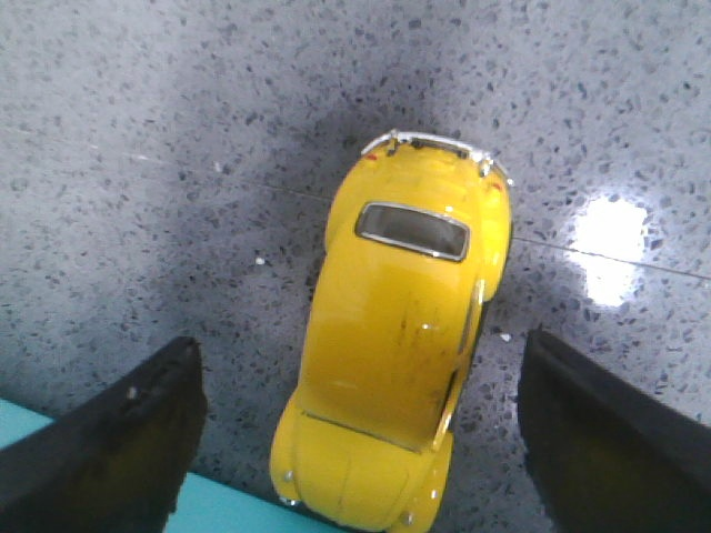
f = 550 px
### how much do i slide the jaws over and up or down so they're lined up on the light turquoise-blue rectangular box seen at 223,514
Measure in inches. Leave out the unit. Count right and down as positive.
[-1.4, 2.2]

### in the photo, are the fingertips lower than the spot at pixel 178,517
no

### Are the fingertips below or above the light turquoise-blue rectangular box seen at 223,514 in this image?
above

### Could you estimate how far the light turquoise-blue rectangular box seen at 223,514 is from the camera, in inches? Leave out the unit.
6.2

